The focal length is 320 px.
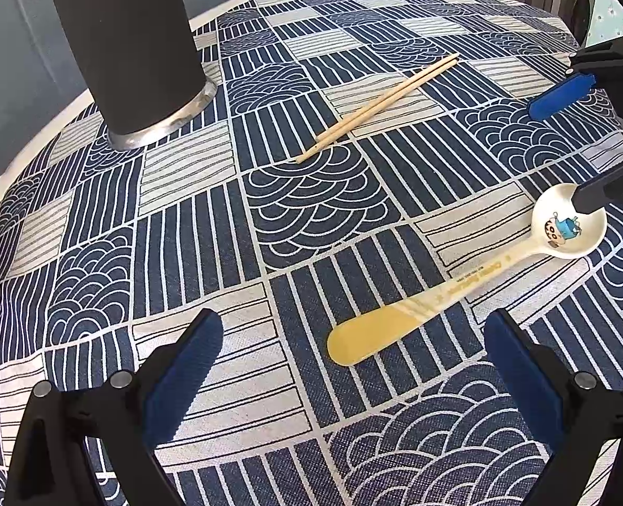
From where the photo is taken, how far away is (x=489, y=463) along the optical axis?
90 millimetres

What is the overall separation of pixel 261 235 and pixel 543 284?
142 mm

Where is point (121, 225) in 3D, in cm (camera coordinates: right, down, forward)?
(-12.7, -1.4, 18.7)

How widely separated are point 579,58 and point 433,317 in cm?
21.7

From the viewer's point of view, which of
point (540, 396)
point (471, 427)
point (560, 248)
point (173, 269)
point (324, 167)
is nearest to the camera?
point (540, 396)

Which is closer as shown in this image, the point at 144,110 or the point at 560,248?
the point at 560,248

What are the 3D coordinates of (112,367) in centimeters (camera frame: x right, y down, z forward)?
(-10.2, 6.0, 13.5)

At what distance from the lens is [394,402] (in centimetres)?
11.2

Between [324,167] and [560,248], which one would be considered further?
[324,167]

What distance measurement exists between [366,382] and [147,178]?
7.70 inches

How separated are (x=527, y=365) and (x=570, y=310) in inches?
2.82

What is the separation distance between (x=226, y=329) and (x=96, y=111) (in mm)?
352

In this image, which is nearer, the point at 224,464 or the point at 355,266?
the point at 224,464

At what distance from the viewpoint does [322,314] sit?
0.14 metres

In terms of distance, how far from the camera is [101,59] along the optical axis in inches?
6.82

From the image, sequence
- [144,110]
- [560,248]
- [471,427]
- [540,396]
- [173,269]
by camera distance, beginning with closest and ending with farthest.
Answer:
[540,396], [471,427], [560,248], [173,269], [144,110]

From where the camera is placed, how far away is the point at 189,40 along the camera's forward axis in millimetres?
220

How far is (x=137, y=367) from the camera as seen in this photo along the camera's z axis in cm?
13.4

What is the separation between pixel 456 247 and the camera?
14.3 centimetres

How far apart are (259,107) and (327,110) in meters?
0.06

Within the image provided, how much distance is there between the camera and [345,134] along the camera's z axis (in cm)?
20.2

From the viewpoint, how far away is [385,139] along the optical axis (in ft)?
0.64

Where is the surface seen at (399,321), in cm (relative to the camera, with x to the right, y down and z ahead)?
(3.4, 2.7, 12.1)
